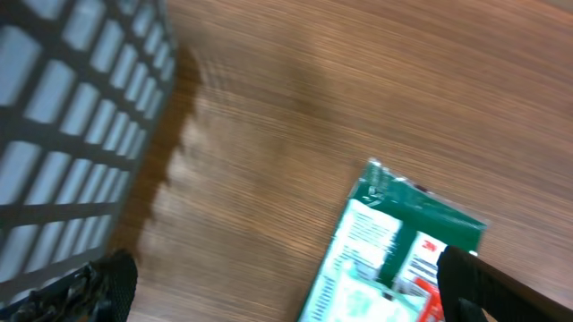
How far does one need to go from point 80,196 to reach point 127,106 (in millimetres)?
64

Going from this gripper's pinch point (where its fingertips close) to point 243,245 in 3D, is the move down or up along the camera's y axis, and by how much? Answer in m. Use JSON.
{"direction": "down", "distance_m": 0.046}

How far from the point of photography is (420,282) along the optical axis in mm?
272

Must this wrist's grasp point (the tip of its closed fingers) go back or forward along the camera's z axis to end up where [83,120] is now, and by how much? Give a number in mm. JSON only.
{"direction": "forward", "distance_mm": 55}

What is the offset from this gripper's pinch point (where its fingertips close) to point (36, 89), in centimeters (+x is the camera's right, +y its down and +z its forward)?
(-9.8, -6.2, 1.8)

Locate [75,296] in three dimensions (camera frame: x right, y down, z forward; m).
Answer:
(-0.049, 0.031, 0.067)

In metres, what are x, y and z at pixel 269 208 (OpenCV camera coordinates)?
(-0.018, 0.046, 0.285)

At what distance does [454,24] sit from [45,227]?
42.2cm

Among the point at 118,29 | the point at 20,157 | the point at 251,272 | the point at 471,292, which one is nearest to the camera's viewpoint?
the point at 471,292

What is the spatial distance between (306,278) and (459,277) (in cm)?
21.8

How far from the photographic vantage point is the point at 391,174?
0.971 feet

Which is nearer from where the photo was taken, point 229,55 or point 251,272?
point 251,272

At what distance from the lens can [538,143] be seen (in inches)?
12.66

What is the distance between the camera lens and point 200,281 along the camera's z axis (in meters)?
0.269

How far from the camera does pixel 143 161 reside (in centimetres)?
28.3

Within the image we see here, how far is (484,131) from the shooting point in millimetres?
319

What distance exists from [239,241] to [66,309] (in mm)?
218

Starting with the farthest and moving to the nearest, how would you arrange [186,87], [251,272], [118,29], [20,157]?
[186,87] → [251,272] → [118,29] → [20,157]

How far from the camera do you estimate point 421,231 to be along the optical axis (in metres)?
0.280

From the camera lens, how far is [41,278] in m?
0.160

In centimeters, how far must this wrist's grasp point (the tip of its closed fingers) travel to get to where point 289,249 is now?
19.2

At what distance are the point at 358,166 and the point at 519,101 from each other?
0.684ft

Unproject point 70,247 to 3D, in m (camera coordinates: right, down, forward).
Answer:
(-0.136, 0.054, 0.181)

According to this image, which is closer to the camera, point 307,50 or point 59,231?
point 59,231

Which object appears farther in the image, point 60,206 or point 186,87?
point 186,87

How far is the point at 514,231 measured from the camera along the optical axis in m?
0.302

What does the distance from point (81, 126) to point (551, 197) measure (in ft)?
1.411
